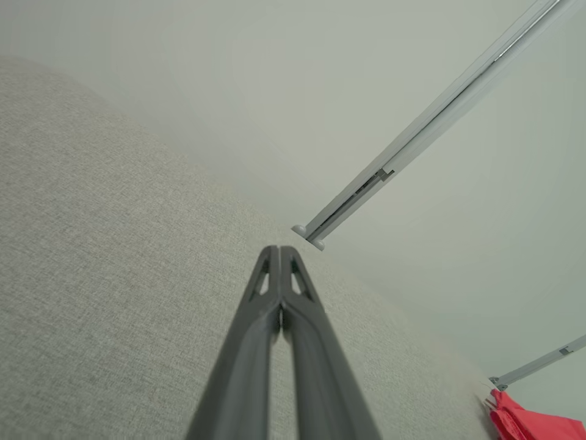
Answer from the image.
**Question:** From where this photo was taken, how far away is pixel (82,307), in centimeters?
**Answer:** 16.6 cm

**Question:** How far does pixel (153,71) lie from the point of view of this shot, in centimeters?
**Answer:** 63.7 cm

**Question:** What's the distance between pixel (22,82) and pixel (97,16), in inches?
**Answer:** 16.9 in

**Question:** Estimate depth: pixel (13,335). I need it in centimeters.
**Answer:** 13.6 cm

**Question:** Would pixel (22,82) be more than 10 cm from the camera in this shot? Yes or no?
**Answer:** yes

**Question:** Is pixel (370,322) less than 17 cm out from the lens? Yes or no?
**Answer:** no

